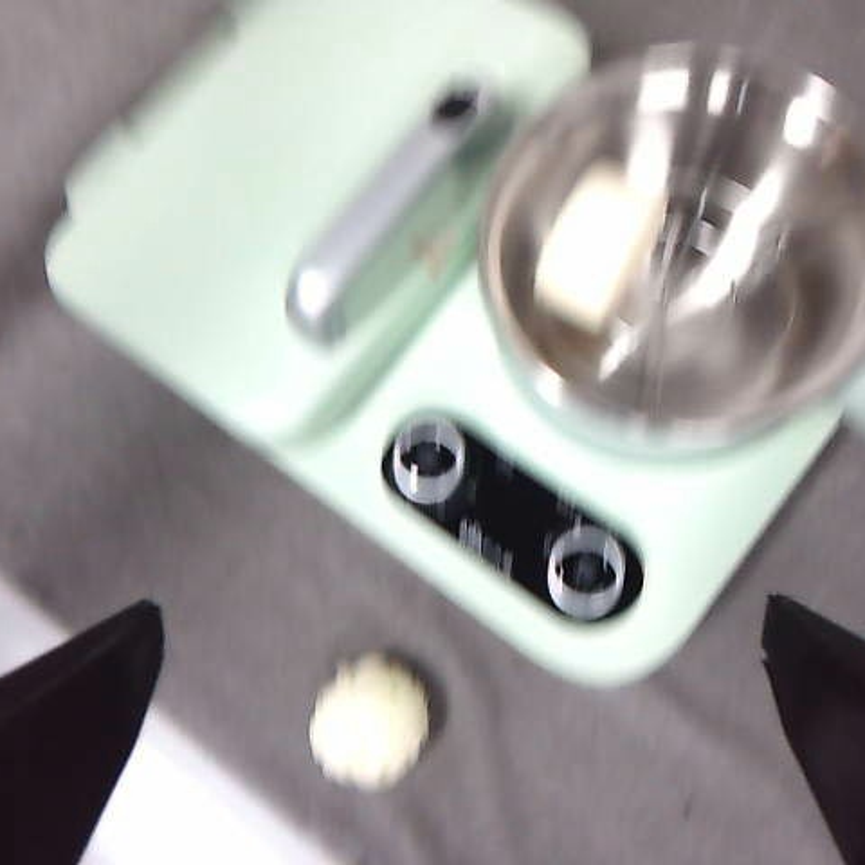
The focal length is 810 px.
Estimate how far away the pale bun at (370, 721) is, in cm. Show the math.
Physical size: about 5.7 cm
Edges: (316, 703), (427, 740)
Apparent size = sqrt((427 - 316)^2 + (740 - 703)^2) = 117 px
Distance from the camera = focal length * physical size / apparent size = 810 * 5.7 / 117 = 39.5 cm
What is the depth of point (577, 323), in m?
0.334
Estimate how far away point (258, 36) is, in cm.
40.5
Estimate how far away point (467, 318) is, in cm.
39.9
